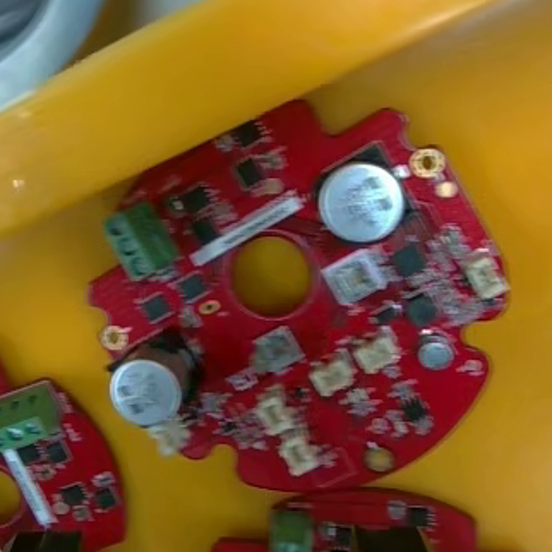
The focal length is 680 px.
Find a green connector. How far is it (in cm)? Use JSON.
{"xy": [31, 414], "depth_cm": 16.5}
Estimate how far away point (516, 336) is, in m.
0.159
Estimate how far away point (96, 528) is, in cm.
18.8
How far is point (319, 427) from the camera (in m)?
0.157
